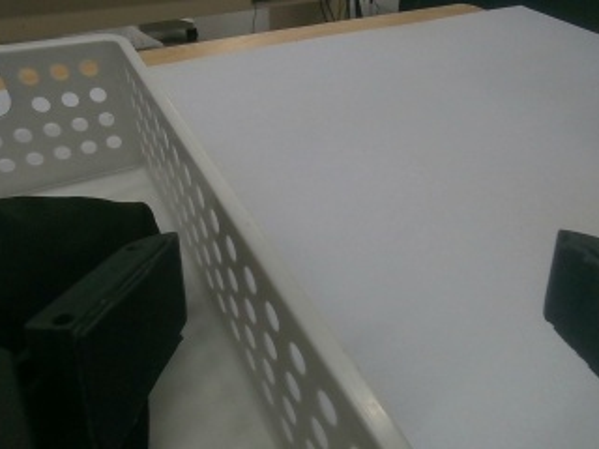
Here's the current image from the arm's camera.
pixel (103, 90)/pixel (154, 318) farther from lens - pixel (103, 90)
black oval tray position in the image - no black oval tray visible
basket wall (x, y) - (233, 272)
